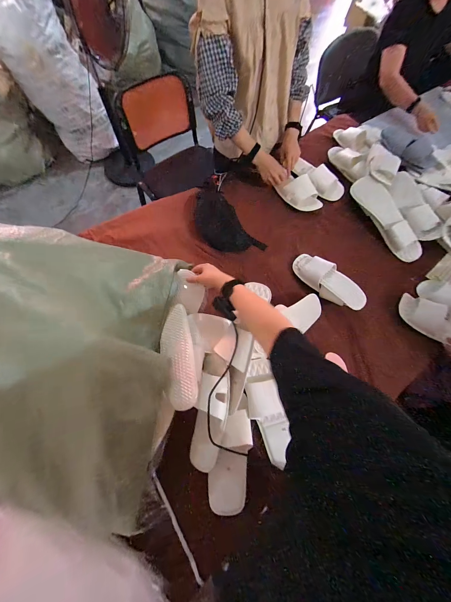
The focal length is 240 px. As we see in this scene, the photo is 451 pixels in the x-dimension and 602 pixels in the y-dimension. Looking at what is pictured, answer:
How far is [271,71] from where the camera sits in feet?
2.51

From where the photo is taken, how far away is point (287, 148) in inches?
36.33

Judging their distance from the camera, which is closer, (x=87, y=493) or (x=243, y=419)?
(x=87, y=493)

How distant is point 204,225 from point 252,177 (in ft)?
0.96

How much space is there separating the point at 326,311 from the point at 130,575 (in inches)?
31.02

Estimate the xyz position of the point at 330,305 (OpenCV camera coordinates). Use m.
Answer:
(0.330, 0.014, 0.740)

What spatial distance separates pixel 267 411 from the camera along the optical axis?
24.45 inches

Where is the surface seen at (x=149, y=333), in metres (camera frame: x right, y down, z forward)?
(-0.201, 0.086, 0.624)

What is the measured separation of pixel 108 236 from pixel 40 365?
53.6cm

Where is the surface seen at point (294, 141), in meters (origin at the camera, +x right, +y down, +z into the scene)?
(0.267, -0.617, 0.910)

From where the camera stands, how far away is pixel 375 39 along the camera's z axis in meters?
1.31

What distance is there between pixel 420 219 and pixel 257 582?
1146 millimetres

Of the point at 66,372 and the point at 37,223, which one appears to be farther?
the point at 37,223

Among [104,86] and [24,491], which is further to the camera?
[104,86]

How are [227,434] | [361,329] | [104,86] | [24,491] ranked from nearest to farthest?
[24,491] → [227,434] → [361,329] → [104,86]

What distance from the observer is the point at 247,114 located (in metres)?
0.83

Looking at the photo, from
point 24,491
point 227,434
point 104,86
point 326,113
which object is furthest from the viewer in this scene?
point 326,113

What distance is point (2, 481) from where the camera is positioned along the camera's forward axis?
1.345 feet

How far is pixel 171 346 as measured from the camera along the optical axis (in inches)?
23.88

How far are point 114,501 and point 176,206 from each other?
0.88 meters

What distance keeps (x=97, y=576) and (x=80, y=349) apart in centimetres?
46.7

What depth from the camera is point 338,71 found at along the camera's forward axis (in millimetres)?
1510

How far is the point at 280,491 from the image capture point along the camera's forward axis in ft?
1.84
